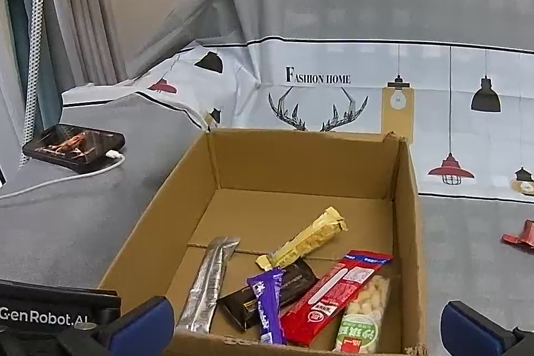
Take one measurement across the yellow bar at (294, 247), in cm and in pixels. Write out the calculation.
True size ≈ 11.7 cm
Edge pixels: (260, 270), (341, 216)
Apparent size = √((341 − 260)² + (270 − 216)²) = 97 px
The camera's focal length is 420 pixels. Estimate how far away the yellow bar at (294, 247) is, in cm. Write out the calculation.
Distance from the camera = focal length × true size ÷ apparent size = 420 × 11.7 ÷ 97 = 50.7 cm
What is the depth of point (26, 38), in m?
0.796
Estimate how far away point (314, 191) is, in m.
0.609
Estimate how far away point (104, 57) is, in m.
1.010
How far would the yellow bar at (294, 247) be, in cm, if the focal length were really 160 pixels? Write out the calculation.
Distance from the camera = focal length × true size ÷ apparent size = 160 × 11.7 ÷ 97 = 19.3 cm
